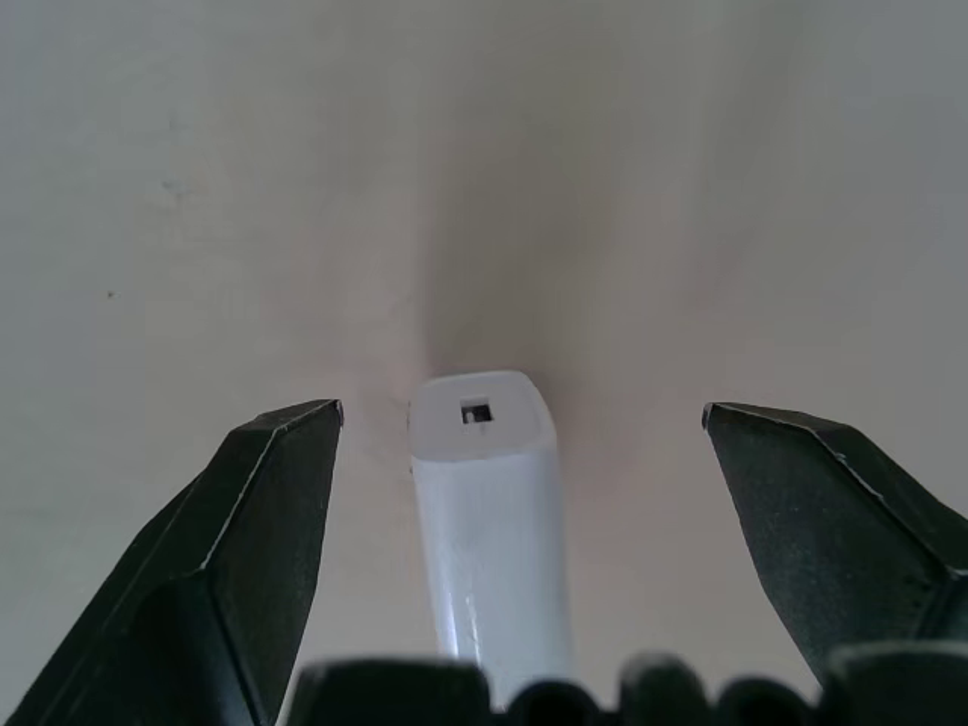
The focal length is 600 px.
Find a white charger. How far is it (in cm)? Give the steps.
Pixel: (481, 430)
Edges: (424, 546), (562, 532)
Size in pixels = √((562 - 424)² + (546 - 532)²) = 139 px
True size ≈ 2.5 cm
Distance from the camera = focal length · true size / size in pixels = 600 · 2.5 / 139 = 10.8 cm
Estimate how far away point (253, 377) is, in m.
0.119
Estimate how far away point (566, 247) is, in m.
0.118
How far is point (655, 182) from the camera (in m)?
0.116
